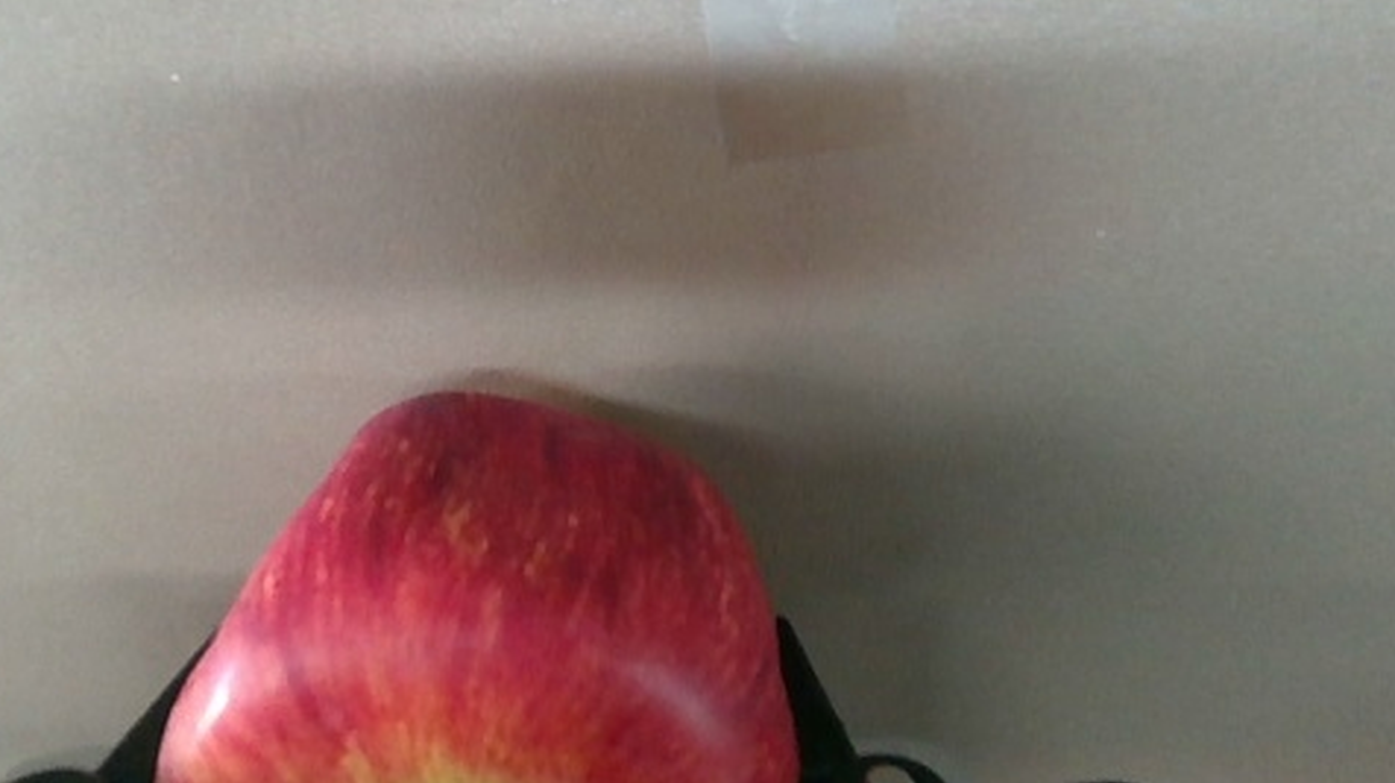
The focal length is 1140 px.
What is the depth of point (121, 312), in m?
0.163
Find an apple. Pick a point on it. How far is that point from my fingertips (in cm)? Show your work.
Where the fingertips would meet: at (506, 668), depth ≈ 16.4 cm
Apple: at (487, 702), depth ≈ 10.0 cm
Forward = object depth − fingertip depth = 10.0 − 16.4 = -6.4 cm
Right of the fingertips ≈ 0.2 cm
Down from the fingertips ≈ -2.1 cm
Straight-line distance = √(forward² + right² + down²) = √((-6.4)² + 0.2² + (-2.1)²) = 6.7 cm
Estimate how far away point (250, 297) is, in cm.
16.0
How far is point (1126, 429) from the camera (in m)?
0.147
